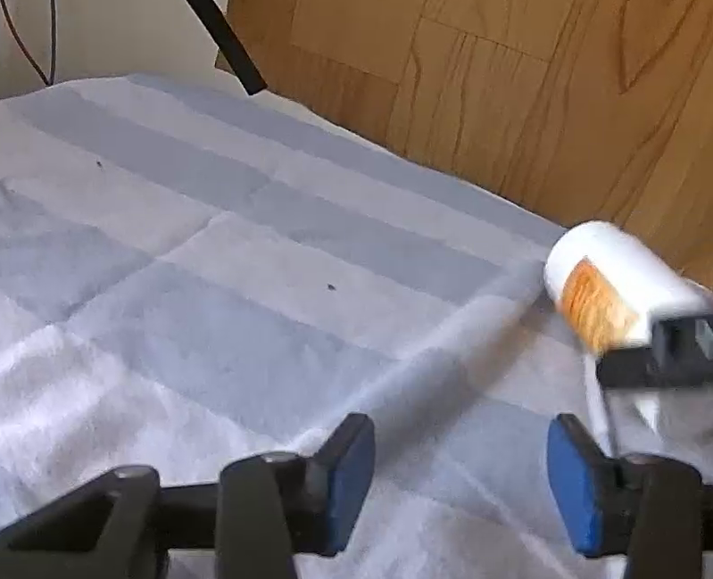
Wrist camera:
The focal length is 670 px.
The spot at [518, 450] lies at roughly 20.8 cm from the camera.
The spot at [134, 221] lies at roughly 27.3 cm from the camera.
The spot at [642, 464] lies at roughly 9.8 cm from the camera.
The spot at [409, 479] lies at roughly 18.7 cm from the camera.
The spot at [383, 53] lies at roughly 41.4 cm from the camera.
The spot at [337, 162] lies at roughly 39.6 cm from the camera.
